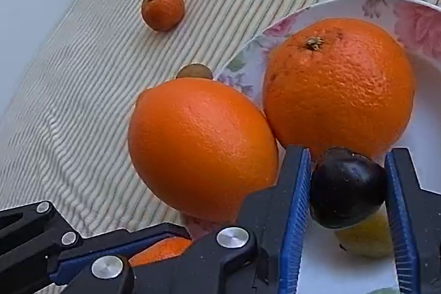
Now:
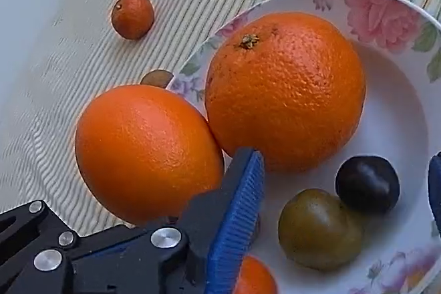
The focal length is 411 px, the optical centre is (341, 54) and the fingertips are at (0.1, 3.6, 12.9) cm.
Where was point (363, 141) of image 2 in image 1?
[409, 140]
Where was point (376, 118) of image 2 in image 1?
[421, 120]
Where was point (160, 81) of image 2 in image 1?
[204, 75]
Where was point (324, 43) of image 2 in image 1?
[385, 49]
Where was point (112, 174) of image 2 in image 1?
[170, 166]
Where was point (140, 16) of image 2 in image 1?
[173, 9]
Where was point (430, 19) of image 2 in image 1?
out of view
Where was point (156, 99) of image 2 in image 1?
[215, 93]
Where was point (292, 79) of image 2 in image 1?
[359, 80]
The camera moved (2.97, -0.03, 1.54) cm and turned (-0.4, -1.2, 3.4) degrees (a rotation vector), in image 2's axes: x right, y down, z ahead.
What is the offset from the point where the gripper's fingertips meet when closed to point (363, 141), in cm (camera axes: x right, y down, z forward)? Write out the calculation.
Match in image 1: (409, 140)
Lens distortion: small
Corrected for the turn = (409, 140) rotated by (0.4, 1.2, -3.4) degrees = (423, 133)
Disparity in x = 423 - 363 = 60 px
Pixels from centre = 423 - 341 = 82 px
Depth = (focal length × move right - pixels from centre × move ahead) / disparity = (411 × 2.97 - 82 × 1.54) / 60 = (1220.67 - 126.28) / 60 = 1094.39 / 60 = 18.2 cm
Right of the camera = (x - centre x) × depth / focal length = (363 - 341) × 18.2 / 411 = 1.0 cm
Down from the camera = (y - centre y) × depth / focal length = (141 - 54) × 18.2 / 411 = 3.9 cm
From the fingertips = (right, down, depth) - fingertips = (1.0, 3.9, 18.2) - (0.1, 3.6, 12.9) = (0.9, 0.3, 5.3) cm
If I closed now, would that point be between the fingertips? no
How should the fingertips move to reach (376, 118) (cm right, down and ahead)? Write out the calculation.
Match in image 1: (421, 120)
Lens distortion: small
Corrected for the turn = (421, 120) rotated by (0.4, 1.2, -3.4) degrees = (434, 112)
Disparity in x = 434 - 376 = 58 px
Pixels from centre = 434 - 341 = 93 px
Depth = (focal length × move right - pixels from centre × move ahead) / disparity = (411 × 2.97 - 93 × 1.54) / 58 = (1220.67 - 143.22) / 58 = 1077.45 / 58 = 18.6 cm
Right of the camera = (x - centre x) × depth / focal length = (376 - 341) × 18.6 / 411 = 1.6 cm
Down from the camera = (y - centre y) × depth / focal length = (118 - 54) × 18.6 / 411 = 2.9 cm
From the fingertips = (right, down, depth) - fingertips = (1.6, 2.9, 18.6) - (0.1, 3.6, 12.9) = (1.5, -0.7, 5.7) cm
If I closed now, would that point be between the fingertips? no
